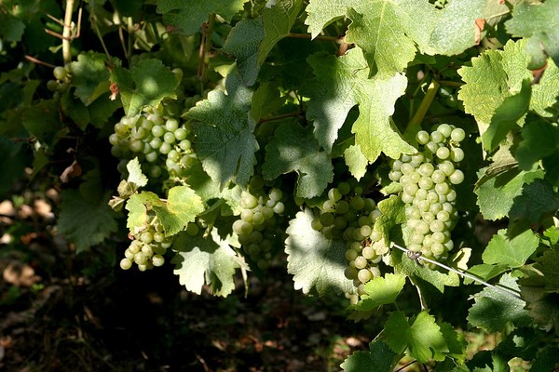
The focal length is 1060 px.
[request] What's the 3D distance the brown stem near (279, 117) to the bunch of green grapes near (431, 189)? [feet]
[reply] Going straight from the brown stem near (279, 117) to the bunch of green grapes near (431, 189) covers 0.7 feet.
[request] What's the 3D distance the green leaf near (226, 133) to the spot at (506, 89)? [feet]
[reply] Going straight from the green leaf near (226, 133) to the spot at (506, 89) covers 1.1 feet.
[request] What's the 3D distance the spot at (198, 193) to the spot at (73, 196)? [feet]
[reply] Going straight from the spot at (198, 193) to the spot at (73, 196) covers 1.0 feet.
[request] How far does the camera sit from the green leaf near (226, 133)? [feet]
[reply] From where the picture was taken, the green leaf near (226, 133) is about 4.0 feet away.
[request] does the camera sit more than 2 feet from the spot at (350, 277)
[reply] yep
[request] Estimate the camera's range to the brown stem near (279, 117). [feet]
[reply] Along the camera's viewing axis, the brown stem near (279, 117) is 4.0 feet out.
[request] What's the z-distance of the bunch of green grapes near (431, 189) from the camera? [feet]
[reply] The distance between the lens and the bunch of green grapes near (431, 189) is 3.8 feet.
